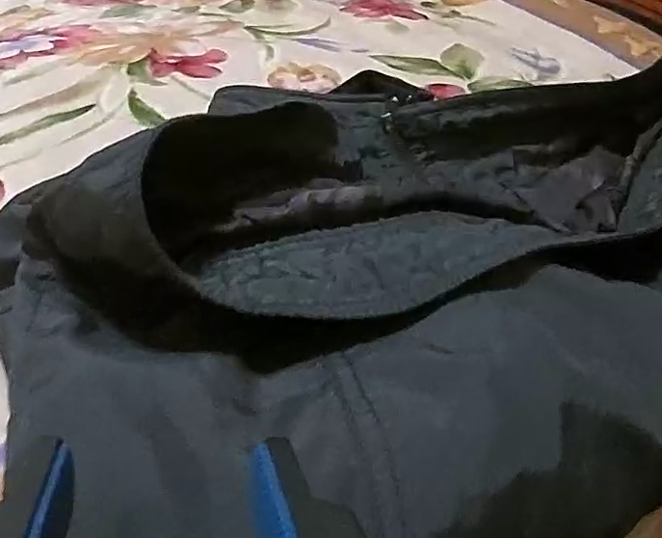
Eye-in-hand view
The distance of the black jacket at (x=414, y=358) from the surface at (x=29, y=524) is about 12 cm.
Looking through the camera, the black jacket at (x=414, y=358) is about 18 cm away.
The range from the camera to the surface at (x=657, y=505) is 17 cm.
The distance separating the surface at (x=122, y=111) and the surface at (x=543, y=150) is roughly 36 cm.
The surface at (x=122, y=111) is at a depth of 50 cm.
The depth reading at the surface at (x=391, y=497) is 14 cm.
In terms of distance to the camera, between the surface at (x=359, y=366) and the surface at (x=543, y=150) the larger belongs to the surface at (x=543, y=150).
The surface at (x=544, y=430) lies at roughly 16 cm from the camera.
